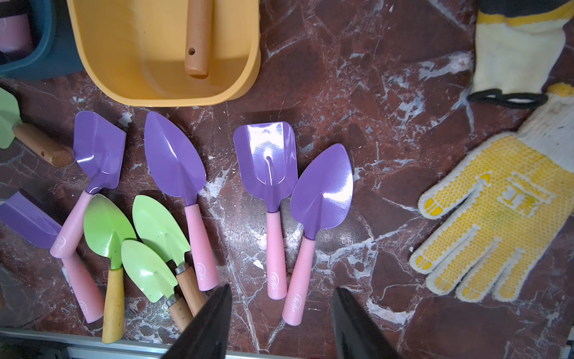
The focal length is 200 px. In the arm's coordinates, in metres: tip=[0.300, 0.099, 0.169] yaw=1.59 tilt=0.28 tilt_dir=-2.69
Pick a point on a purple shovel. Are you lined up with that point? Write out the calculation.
Purple shovel: at (321, 196)
Going straight down, the gripper lands at: (296, 197)
Gap right in the image ≈ 0.030 m
Gap up in the image ≈ 0.001 m
Image right, in the arm's axes = (cos(yaw), sin(yaw)) = (cos(1.59), sin(1.59)) = (-0.019, 1.000)
Image up, in the arm's axes = (-sin(yaw), cos(yaw)) = (-1.000, -0.019)
Move = gap right × image right + gap up × image up = 0.030 × (-0.019, 1.000) + 0.001 × (-1.000, -0.019) = (-0.002, 0.030) m
Target = tip + move = (0.300, 0.099) + (-0.002, 0.030) = (0.298, 0.129) m
Distance to move = √((-0.002)² + 0.030²) = 0.030 m
Lined up (within 0.02 m)? 0.030 ≥ 0.02, so no
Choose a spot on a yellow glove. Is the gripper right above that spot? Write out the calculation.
Yellow glove: at (513, 178)
Going straight down, the gripper lands at: (296, 197)
Gap right in the image ≈ 0.230 m
Gap up in the image ≈ 0.028 m
Image right, in the arm's axes = (cos(yaw), sin(yaw)) = (cos(1.59), sin(1.59)) = (-0.019, 1.000)
Image up, in the arm's axes = (-sin(yaw), cos(yaw)) = (-1.000, -0.019)
Move = gap right × image right + gap up × image up = 0.230 × (-0.019, 1.000) + 0.028 × (-1.000, -0.019) = (-0.032, 0.229) m
Target = tip + move = (0.300, 0.099) + (-0.032, 0.229) = (0.268, 0.328) m
Distance to move = √((-0.032)² + 0.229²) = 0.231 m
Lined up (within 0.02 m)? 0.231 ≥ 0.02, so no
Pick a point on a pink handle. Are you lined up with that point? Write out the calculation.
Pink handle: at (294, 307)
Going straight down, the gripper lands at: (296, 197)
Gap right in the image ≈ 0.000 m
Gap up in the image ≈ -0.125 m
Image right, in the arm's axes = (cos(yaw), sin(yaw)) = (cos(1.59), sin(1.59)) = (-0.019, 1.000)
Image up, in the arm's axes = (-sin(yaw), cos(yaw)) = (-1.000, -0.019)
Move = gap right × image right + gap up × image up = 0.000 × (-0.019, 1.000) + (-0.125) × (-1.000, -0.019) = (0.125, 0.002) m
Target = tip + move = (0.300, 0.099) + (0.125, 0.002) = (0.425, 0.101) m
Distance to move = √(0.125² + 0.002²) = 0.125 m
Lined up (within 0.02 m)? 0.125 ≥ 0.02, so no
